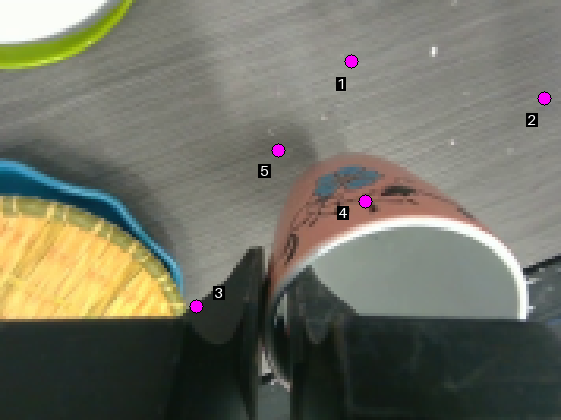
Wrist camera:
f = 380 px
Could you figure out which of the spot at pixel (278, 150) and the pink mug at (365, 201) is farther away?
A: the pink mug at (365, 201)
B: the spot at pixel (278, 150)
B
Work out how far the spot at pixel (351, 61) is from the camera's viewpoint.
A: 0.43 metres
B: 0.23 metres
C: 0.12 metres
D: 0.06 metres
B
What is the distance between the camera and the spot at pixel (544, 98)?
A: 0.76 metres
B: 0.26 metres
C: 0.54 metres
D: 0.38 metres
B
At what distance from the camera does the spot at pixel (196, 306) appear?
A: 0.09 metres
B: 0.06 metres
A
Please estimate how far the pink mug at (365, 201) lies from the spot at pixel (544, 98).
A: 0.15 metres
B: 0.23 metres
B
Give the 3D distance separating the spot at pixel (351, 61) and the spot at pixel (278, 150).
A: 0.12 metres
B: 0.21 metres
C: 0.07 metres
C
